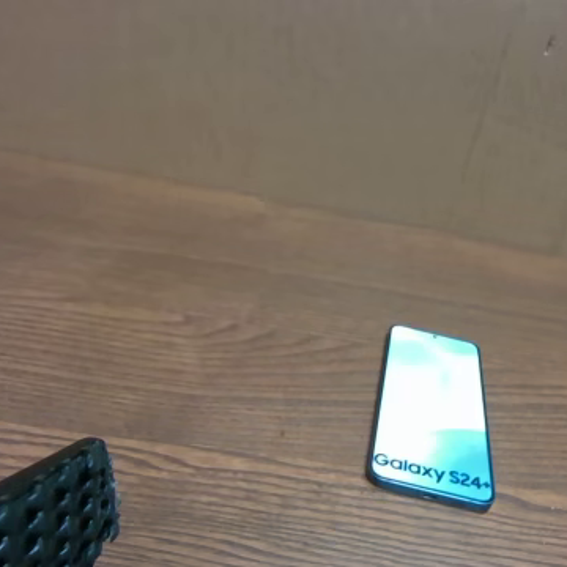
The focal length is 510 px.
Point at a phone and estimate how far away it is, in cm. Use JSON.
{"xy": [429, 455], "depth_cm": 30.4}
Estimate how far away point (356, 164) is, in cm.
57.1
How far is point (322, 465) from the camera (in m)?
0.299
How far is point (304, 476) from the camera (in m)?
0.289
